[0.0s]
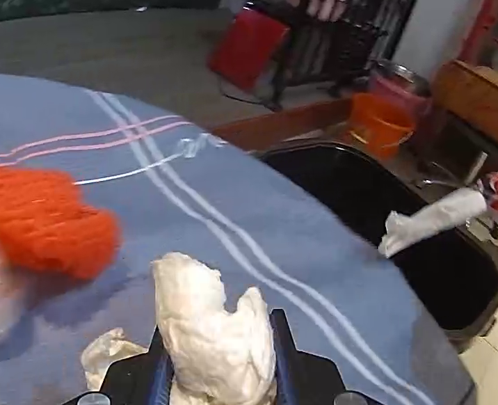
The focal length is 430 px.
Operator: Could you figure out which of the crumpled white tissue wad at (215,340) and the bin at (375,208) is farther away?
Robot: the bin
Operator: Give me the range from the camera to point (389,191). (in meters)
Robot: 0.507 meters
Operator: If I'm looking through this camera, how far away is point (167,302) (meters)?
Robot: 0.100 meters
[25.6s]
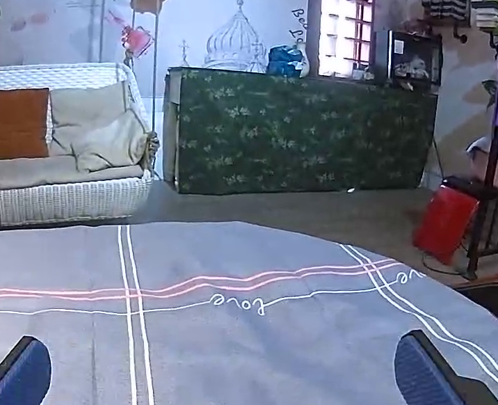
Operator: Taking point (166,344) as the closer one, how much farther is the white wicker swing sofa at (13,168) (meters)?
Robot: 1.106 meters
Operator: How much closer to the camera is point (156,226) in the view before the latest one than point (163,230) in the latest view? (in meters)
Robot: 0.352 meters
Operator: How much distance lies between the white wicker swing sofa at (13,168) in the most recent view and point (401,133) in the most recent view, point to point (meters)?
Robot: 2.435 meters
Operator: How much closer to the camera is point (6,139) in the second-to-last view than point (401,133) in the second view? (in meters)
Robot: 2.558 meters
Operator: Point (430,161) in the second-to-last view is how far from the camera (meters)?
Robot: 1.932 meters
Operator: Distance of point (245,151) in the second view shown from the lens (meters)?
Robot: 2.475 meters
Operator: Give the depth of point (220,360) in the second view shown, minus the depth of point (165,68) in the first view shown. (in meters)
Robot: -1.345 meters
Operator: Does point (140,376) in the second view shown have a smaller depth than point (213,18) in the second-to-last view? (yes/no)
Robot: yes
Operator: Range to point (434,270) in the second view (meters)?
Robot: 1.697 meters
